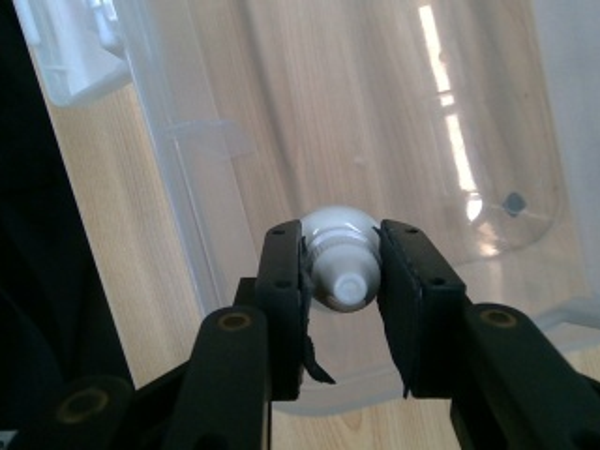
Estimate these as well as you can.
### For this image, is the camera closer to the surface at 522,225 or not, when compared with the small white bottle at pixel 340,257?
No.

### Work out how far the surface at 137,345 is from the camera's viewpoint. Tell me briefly.
I'd estimate 23.3 cm.

### In this picture, how far from the camera is the surface at 15,353? Tell me briefly.
About 26.7 cm.

